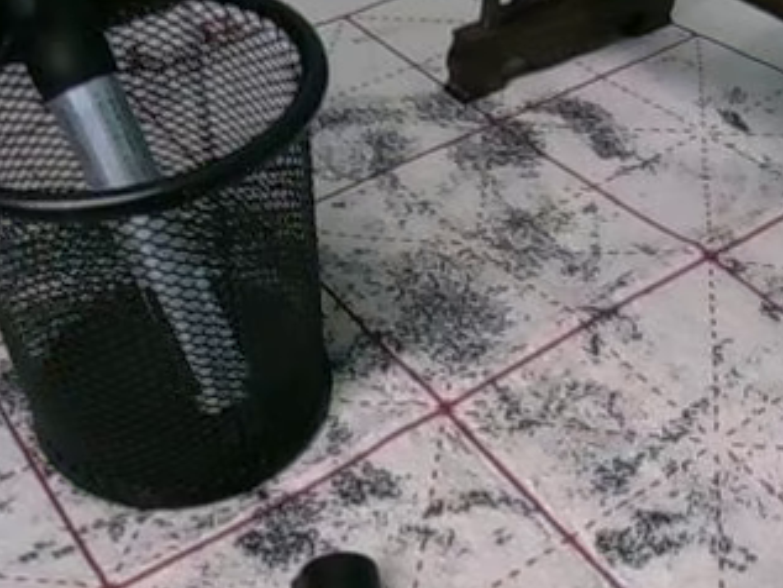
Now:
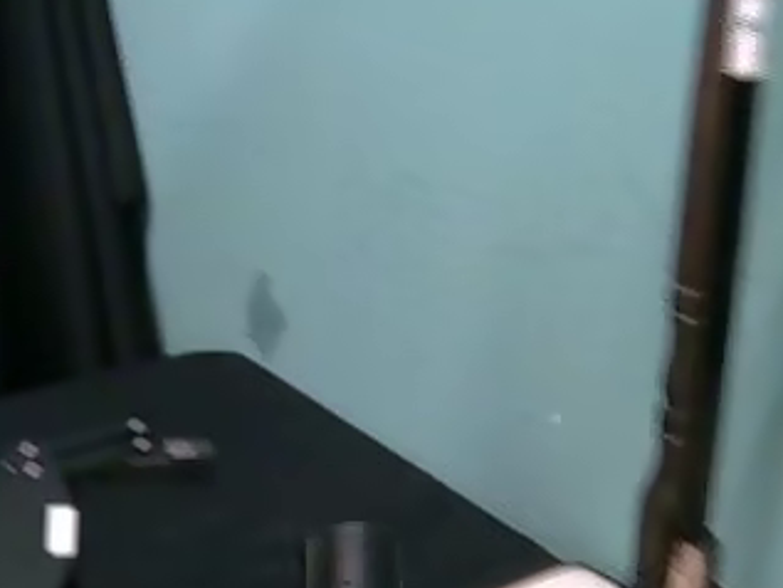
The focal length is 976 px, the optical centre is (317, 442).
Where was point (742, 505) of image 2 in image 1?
out of view
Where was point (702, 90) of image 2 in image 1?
out of view
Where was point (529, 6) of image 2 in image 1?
out of view
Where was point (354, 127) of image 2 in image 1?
out of view
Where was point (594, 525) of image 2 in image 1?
out of view
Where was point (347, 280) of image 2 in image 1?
out of view
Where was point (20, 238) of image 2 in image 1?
out of view
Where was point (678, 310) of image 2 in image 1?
out of view
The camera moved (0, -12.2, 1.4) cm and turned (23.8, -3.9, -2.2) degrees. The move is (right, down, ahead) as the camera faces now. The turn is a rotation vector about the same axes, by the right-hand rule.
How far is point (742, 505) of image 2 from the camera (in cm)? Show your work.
Match in image 1: out of view, so can't triangulate
Depth ≈ 42.6 cm
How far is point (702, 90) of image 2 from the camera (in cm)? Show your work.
Match in image 1: out of view, so can't triangulate
Depth ≈ 25.9 cm
